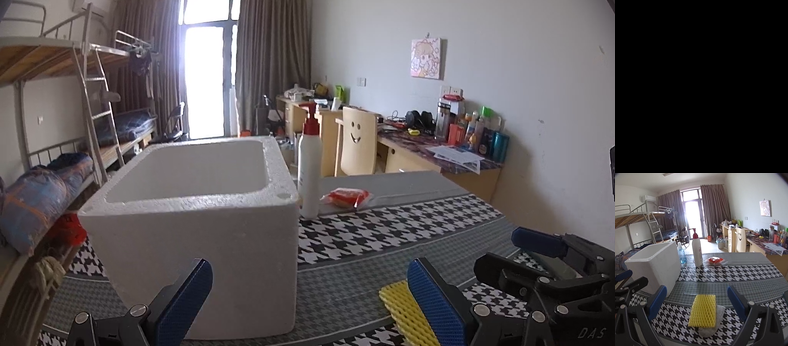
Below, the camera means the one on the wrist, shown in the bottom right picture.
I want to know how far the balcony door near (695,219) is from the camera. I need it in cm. 356.8 cm.
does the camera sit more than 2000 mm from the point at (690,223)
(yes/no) Yes.
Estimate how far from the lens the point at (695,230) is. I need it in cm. 37.1 cm.
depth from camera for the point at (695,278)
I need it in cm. 34.7 cm.
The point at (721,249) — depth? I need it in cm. 259.5 cm.
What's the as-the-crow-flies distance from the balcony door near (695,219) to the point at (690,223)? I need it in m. 0.295 m.
